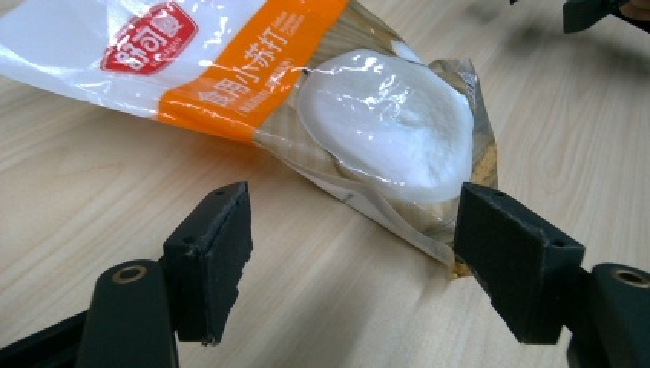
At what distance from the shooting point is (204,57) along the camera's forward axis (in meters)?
0.14

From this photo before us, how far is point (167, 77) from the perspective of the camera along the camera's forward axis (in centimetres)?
12.9

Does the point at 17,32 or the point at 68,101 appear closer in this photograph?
the point at 17,32

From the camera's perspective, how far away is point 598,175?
0.20 m

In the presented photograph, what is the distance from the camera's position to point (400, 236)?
148 millimetres

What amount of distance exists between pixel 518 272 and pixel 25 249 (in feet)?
0.50

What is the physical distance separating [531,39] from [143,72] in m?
0.30

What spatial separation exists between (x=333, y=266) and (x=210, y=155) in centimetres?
7.4

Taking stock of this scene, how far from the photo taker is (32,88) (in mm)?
151

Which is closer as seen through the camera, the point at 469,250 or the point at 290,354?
the point at 469,250

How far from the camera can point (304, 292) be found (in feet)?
0.41

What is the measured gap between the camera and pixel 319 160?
0.13 metres

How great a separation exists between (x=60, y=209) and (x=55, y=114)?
50 mm

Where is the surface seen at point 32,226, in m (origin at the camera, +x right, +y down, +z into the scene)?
(-0.105, 0.015, 0.119)

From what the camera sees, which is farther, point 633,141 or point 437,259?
point 633,141

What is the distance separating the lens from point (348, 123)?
13.8 cm

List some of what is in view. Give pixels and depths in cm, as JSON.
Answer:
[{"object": "bag", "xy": [384, 128], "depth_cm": 14.1}]

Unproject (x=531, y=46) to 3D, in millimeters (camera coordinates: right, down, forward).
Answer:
(170, -114, 273)
